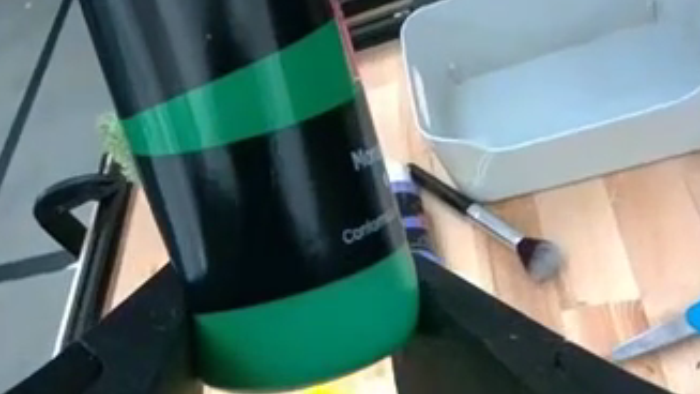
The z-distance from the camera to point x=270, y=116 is 8.2cm.
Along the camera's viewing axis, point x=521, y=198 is 49.9cm out.
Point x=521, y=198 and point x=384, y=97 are 16.4cm apart.
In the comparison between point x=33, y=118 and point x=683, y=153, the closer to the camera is point x=683, y=153.
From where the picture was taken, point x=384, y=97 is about 60.8cm away.
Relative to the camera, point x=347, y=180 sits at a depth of 8.7cm.
